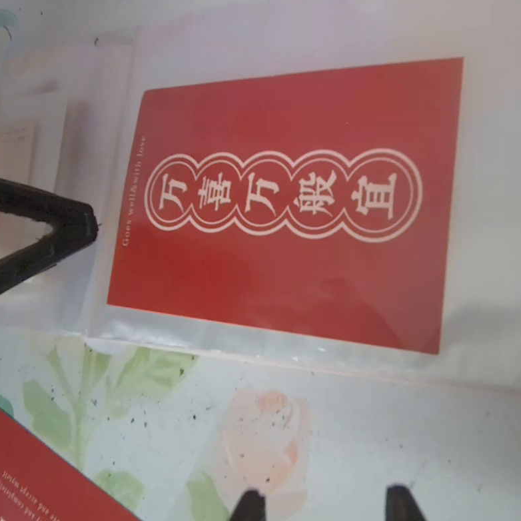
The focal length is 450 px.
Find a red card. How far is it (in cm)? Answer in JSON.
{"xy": [291, 176], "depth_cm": 17.5}
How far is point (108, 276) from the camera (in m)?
0.201
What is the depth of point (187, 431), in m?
0.189
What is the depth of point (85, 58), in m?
0.237
